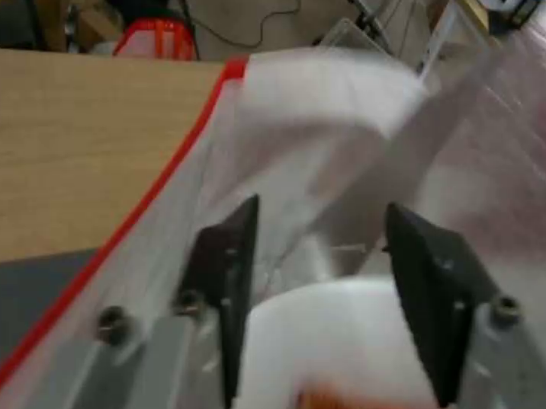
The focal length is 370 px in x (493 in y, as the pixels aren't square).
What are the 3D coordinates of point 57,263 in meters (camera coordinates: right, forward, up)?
(-0.217, 0.381, -0.046)

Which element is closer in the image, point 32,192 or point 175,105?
point 32,192

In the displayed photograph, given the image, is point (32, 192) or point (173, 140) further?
point (173, 140)

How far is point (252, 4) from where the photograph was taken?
6.917ft

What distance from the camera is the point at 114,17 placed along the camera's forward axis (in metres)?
1.520

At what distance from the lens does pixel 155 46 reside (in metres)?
1.263

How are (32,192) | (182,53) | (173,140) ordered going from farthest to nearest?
(182,53)
(173,140)
(32,192)

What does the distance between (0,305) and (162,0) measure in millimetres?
1655

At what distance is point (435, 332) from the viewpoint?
0.312 ft

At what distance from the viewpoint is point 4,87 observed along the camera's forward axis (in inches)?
18.55

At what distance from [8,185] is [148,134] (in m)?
0.162

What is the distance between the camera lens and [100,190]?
439mm

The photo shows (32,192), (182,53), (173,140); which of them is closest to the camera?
(32,192)

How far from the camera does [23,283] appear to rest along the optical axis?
1.189 ft

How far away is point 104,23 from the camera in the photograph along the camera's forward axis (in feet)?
4.710

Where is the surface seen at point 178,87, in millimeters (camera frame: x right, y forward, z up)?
(-140, 569, 131)

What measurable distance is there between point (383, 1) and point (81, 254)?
1.466m

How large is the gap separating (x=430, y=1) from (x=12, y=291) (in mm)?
1465

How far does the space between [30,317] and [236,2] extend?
1.937 metres

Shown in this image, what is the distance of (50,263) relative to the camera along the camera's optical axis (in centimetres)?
38.0

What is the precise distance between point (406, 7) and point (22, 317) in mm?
1495

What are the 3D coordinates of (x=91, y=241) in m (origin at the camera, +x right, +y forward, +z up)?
(-0.195, 0.405, -0.030)
